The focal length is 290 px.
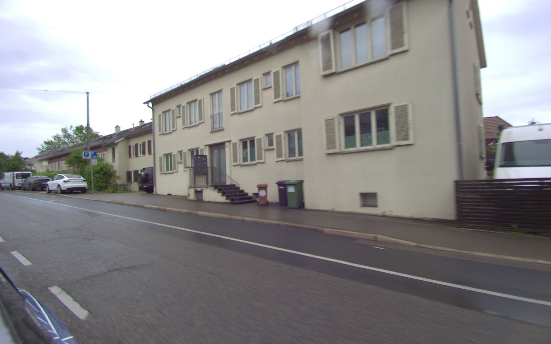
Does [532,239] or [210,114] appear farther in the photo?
[210,114]

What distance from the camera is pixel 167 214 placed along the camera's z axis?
11968mm

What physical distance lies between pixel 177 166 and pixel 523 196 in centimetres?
1669

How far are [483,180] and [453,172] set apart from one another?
0.93m

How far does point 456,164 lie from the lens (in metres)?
7.47

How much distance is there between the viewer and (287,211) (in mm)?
10665

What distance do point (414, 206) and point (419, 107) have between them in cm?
270

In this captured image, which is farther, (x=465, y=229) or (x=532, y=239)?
(x=465, y=229)

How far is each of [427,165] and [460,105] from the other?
5.68ft

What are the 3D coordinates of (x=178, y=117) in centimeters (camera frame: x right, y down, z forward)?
(-593, -337, 1837)

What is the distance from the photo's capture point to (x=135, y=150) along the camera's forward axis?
31.8m

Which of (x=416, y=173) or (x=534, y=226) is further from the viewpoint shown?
(x=416, y=173)

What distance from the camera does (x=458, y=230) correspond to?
6871 mm

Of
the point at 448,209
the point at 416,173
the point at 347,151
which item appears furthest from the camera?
the point at 347,151

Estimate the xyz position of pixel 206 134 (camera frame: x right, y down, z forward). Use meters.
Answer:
(-3.71, -2.06, 16.38)

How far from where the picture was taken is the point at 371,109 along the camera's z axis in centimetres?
900

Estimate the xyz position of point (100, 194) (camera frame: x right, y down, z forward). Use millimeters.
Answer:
(-14712, 1950, 24590)

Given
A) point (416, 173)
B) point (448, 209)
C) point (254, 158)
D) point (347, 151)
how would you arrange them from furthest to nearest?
point (254, 158), point (347, 151), point (416, 173), point (448, 209)

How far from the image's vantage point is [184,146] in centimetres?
1787

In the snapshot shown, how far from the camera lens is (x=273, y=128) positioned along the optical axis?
13.1 metres

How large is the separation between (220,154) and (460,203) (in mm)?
11541

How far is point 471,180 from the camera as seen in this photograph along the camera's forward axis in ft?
22.0

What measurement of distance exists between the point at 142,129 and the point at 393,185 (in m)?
34.4
